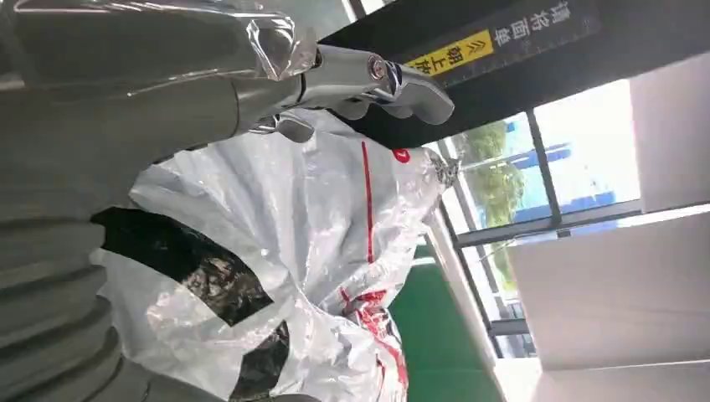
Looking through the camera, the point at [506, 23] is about 31.7 cm away.
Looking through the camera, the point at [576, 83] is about 32.0 cm away.
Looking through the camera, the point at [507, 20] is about 31.6 cm away.
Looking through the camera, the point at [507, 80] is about 33.9 cm away.
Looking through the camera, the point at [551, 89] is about 32.9 cm away.
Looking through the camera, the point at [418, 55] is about 35.6 cm away.
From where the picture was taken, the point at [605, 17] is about 29.2 cm away.
